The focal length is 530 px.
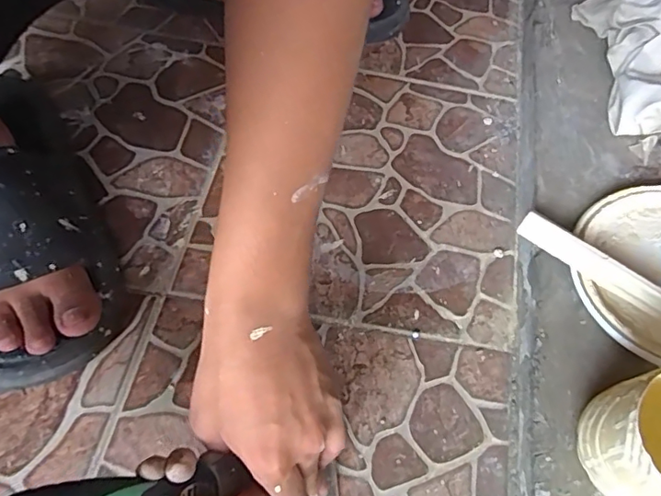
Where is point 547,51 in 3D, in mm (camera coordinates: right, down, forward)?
(247, -222, 571)

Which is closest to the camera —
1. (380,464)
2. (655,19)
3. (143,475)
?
(143,475)

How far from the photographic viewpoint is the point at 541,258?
43.5cm

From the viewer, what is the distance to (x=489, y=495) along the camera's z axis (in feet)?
1.229

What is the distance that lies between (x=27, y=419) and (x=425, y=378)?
290 millimetres

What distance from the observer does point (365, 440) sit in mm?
395

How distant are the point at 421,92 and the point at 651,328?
33.6 centimetres

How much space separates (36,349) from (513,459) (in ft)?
1.157

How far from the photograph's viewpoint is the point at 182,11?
62.6 cm

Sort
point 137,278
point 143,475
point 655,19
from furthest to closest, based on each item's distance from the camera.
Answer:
point 655,19 → point 137,278 → point 143,475

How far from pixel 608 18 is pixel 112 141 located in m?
0.534

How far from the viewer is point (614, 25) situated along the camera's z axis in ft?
1.767

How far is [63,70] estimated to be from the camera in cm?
57.2

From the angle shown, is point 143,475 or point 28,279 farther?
point 28,279

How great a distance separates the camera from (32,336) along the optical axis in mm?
397

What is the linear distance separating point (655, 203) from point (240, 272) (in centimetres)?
37.9

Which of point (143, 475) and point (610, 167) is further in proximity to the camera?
point (610, 167)

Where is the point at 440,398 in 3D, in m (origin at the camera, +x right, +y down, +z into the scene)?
(0.088, 0.119, 0.409)

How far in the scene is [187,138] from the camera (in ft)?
1.755

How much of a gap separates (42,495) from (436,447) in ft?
0.823

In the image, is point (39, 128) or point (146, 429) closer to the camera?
point (146, 429)

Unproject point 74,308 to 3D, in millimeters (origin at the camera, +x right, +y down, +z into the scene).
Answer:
(-178, 43, 400)

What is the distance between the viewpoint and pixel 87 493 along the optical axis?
0.268m
